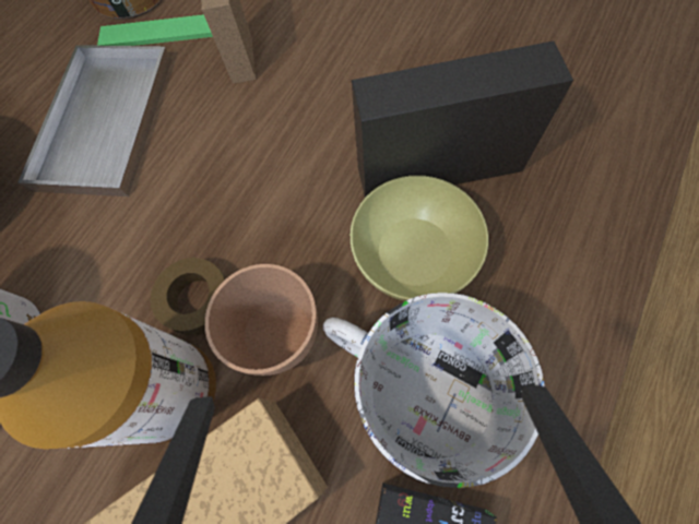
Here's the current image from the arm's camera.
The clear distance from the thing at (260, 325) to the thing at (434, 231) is 38 mm.
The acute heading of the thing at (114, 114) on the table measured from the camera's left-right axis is 85°.
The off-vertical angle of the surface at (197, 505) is 90°.
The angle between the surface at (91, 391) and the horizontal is 56°.
